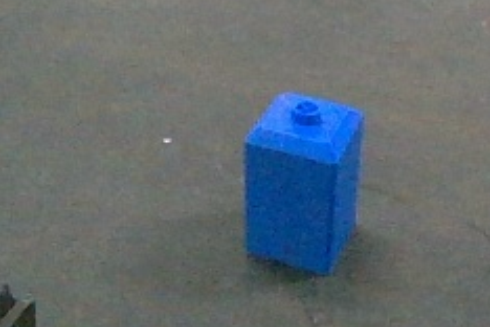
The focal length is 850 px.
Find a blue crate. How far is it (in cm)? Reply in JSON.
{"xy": [302, 151], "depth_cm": 36.9}
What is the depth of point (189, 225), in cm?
42.8
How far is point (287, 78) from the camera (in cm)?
56.6
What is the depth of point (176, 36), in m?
0.614
